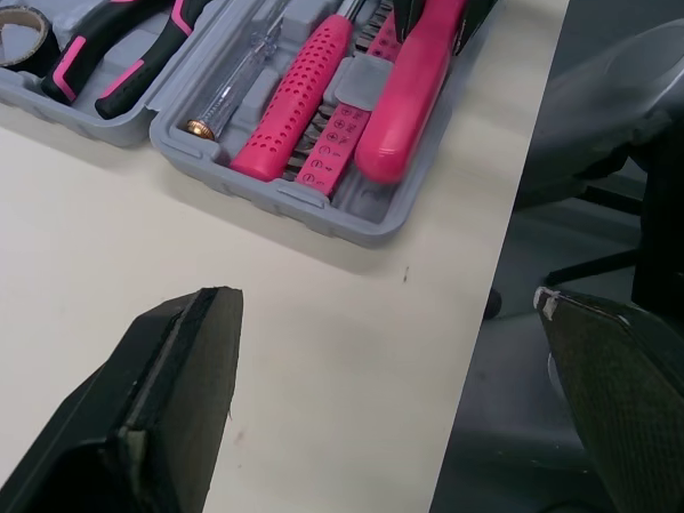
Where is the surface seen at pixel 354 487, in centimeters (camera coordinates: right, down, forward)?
(0.5, 8.4, 16.2)

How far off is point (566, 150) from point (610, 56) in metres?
0.08

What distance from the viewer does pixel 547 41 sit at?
0.24 meters

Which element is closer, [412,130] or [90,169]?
[412,130]

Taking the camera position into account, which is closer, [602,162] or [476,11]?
[476,11]

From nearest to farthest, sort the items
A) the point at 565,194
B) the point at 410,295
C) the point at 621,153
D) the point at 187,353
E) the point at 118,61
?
1. the point at 187,353
2. the point at 410,295
3. the point at 118,61
4. the point at 621,153
5. the point at 565,194

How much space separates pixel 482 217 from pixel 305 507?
0.454 ft

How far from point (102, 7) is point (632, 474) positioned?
27.5 cm

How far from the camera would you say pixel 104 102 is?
20.0cm

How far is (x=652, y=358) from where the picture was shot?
0.07m

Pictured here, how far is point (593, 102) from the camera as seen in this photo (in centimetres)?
35.5

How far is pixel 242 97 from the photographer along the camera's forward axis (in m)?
0.21

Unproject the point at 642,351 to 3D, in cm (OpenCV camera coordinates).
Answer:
(4.6, 1.4, 6.8)

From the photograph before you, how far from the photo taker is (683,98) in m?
0.31

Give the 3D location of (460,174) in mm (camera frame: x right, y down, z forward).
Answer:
(56, -38, 210)

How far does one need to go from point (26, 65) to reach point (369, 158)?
0.18 m

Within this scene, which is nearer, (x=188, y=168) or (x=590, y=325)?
(x=590, y=325)

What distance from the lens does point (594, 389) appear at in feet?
0.26

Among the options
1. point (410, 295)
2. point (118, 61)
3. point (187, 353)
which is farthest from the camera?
point (118, 61)

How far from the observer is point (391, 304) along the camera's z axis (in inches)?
7.36

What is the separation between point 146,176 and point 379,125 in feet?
0.36

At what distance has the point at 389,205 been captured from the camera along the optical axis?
196mm

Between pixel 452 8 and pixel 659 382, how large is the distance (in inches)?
6.58
